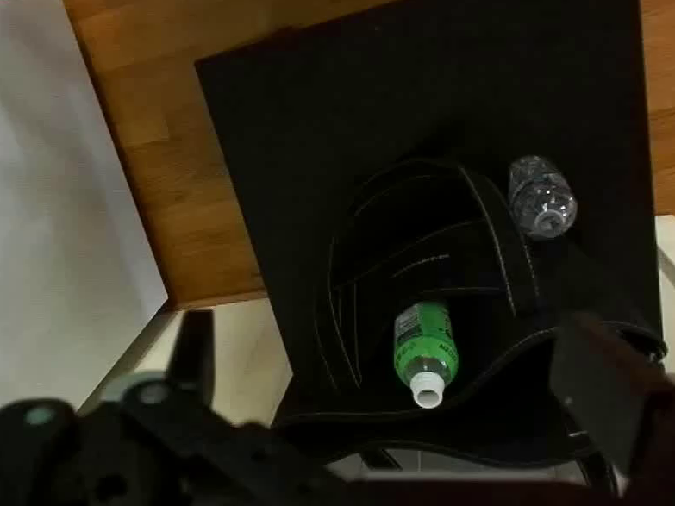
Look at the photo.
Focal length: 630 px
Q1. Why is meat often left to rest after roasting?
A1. Resting helps the meat keep its juices when it is cut.

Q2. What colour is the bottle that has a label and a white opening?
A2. The bottle is green.

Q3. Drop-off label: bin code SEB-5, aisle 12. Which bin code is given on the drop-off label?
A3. The bin code is SEB-5.

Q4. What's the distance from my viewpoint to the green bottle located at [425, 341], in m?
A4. 0.66 metres.

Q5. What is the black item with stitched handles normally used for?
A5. It is normally used for carrying things around.

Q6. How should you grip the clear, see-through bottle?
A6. Gently, so it isn't crushed.

